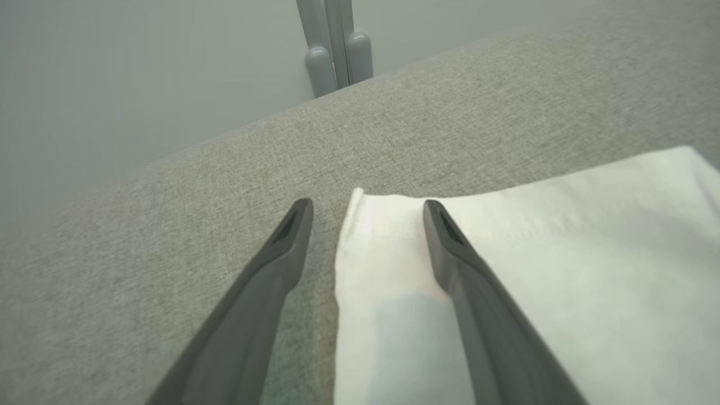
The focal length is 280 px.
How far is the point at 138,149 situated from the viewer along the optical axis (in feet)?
1.33

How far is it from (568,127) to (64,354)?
0.734 feet

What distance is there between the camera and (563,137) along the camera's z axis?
12.3 cm

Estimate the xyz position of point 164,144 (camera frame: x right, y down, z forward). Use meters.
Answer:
(-0.303, -0.077, 0.418)

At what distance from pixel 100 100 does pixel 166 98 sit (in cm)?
7.5

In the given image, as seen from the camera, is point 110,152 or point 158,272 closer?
point 158,272

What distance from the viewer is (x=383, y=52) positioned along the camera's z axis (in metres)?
0.45

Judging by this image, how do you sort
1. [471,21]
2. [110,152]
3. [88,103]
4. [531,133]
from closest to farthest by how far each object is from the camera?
[531,133], [88,103], [110,152], [471,21]

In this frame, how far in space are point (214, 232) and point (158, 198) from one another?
41 millimetres

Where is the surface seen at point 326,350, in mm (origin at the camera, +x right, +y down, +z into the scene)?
(-10, 49, 85)

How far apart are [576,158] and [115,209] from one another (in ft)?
0.69

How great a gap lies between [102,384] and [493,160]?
0.542ft

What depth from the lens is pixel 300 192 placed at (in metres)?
0.12

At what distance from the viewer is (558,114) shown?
13.2cm

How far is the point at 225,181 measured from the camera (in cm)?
12.9

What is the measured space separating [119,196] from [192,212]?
0.05 metres

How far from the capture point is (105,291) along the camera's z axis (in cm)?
10.2

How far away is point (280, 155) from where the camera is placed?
0.446 feet

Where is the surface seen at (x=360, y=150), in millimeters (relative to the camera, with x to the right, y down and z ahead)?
(0, -21, 131)

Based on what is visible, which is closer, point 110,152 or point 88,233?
point 88,233

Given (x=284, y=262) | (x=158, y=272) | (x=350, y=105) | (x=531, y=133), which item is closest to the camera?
(x=284, y=262)

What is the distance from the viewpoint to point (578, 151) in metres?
0.12

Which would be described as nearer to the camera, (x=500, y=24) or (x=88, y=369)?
(x=88, y=369)
